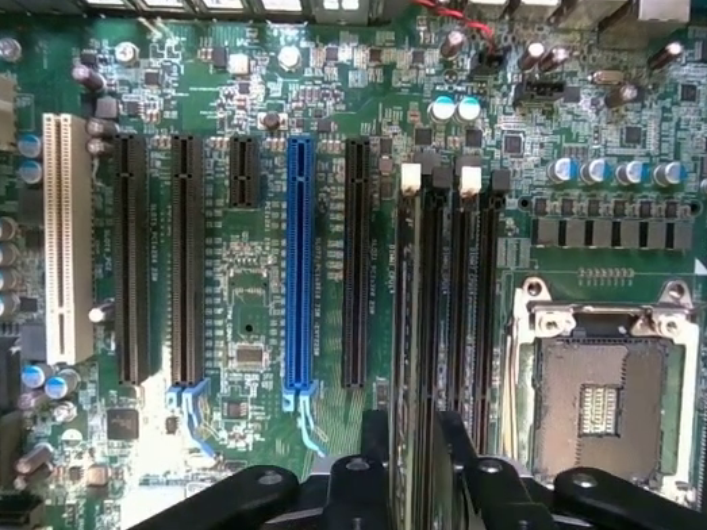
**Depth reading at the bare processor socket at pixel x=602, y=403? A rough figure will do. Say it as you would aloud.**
Two hundred one millimetres.

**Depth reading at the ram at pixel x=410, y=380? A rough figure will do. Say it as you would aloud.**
Two hundred millimetres.

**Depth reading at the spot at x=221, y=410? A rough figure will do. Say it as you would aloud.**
Two hundred three millimetres.

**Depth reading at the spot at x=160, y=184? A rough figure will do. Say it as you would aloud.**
One hundred ninety-seven millimetres.

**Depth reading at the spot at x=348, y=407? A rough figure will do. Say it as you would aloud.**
Two hundred three millimetres.

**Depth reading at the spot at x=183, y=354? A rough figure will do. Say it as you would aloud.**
One hundred ninety-six millimetres.

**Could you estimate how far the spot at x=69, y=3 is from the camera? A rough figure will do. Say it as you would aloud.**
One hundred eighty-three millimetres.

